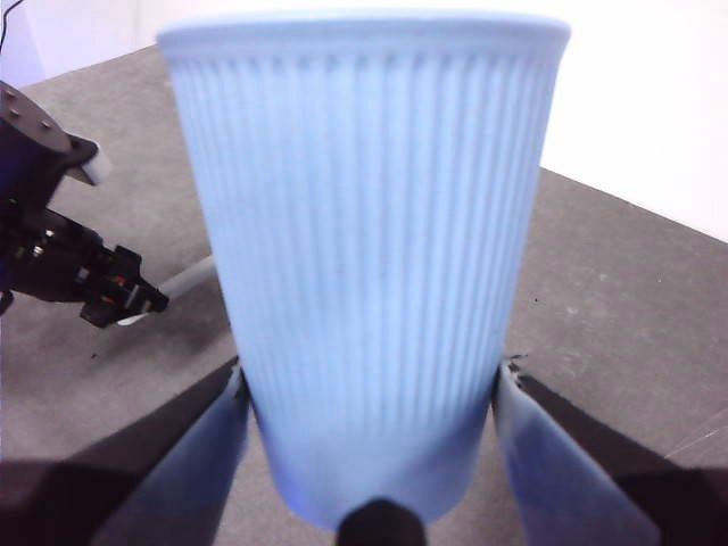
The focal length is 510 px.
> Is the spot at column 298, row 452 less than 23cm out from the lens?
Yes
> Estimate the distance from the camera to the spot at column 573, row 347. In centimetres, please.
It's about 53.9cm away.
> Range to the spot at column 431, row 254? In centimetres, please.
8.2cm or so.
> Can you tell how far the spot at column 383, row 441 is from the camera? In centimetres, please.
I'd estimate 10.4cm.
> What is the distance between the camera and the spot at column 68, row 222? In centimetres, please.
The depth is 35.1cm.
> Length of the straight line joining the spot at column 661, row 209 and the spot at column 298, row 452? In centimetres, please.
Estimated: 75.9cm.
